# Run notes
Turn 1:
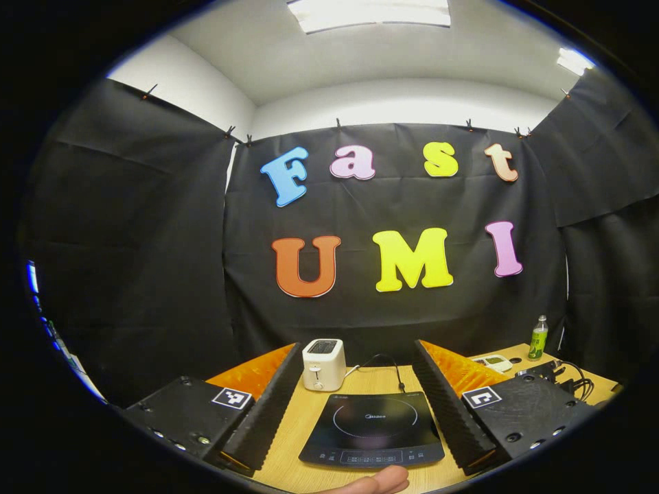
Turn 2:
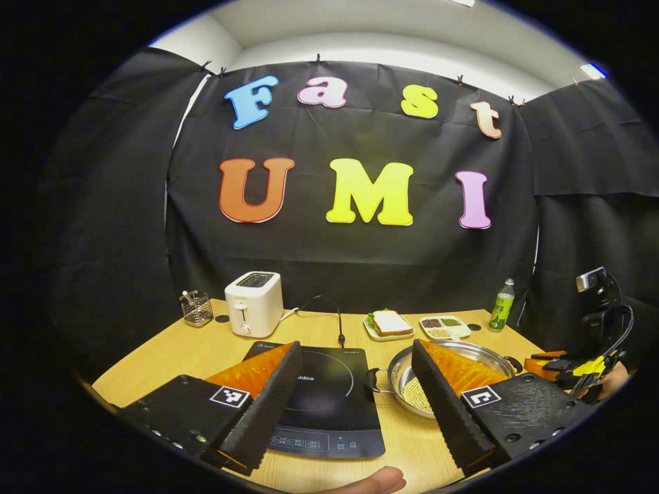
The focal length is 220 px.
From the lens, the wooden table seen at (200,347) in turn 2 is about 17.5 inches away.
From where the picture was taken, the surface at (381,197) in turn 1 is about 38.4 inches away.
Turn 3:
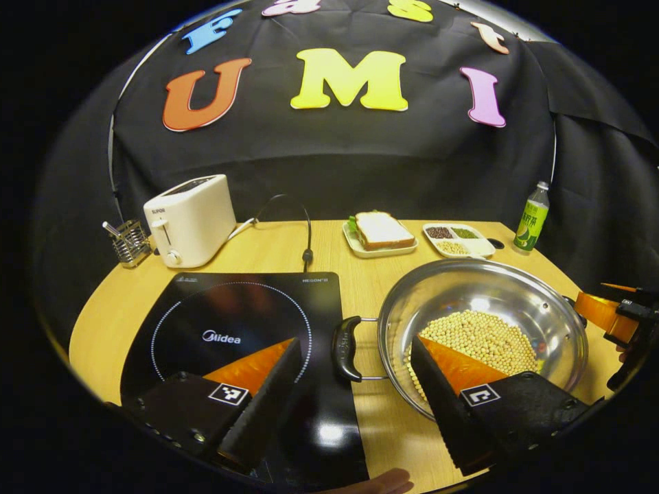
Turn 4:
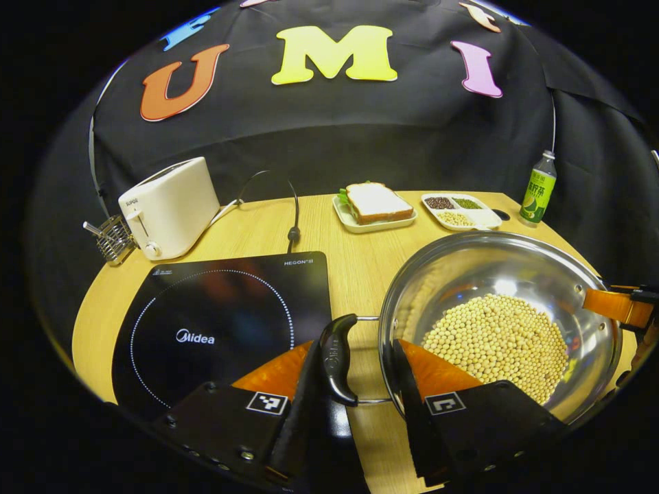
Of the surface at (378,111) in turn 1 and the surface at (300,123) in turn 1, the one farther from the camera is the surface at (300,123) in turn 1.
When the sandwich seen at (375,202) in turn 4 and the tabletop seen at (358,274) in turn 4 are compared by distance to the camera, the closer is the tabletop.
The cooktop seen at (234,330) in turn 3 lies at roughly 8.0 inches from the camera.
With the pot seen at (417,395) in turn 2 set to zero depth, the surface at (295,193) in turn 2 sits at 21.7 inches.
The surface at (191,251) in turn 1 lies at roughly 33.2 inches from the camera.
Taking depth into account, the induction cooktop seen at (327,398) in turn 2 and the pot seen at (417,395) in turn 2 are 6.2 inches apart.
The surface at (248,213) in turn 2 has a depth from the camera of 32.3 inches.
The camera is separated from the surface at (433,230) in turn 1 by 35.3 inches.
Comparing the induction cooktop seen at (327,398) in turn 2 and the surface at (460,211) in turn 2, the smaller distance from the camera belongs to the induction cooktop seen at (327,398) in turn 2.
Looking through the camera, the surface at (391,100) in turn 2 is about 31.0 inches away.
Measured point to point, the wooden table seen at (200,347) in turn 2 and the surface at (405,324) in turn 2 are 22.8 inches apart.
